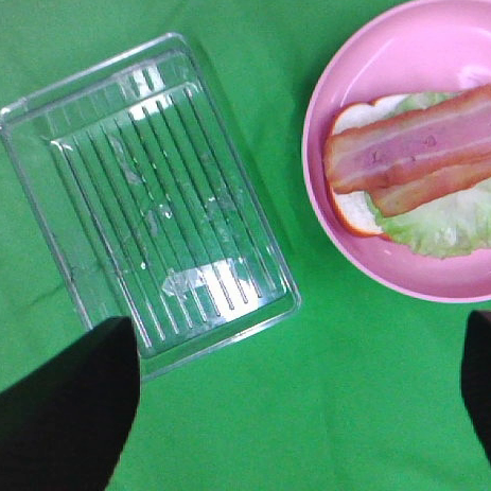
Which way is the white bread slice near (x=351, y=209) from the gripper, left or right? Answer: right
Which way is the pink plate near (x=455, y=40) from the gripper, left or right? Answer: right
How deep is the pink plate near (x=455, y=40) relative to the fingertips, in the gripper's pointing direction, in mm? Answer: 293mm
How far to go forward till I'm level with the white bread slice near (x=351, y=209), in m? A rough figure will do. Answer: 0.24m
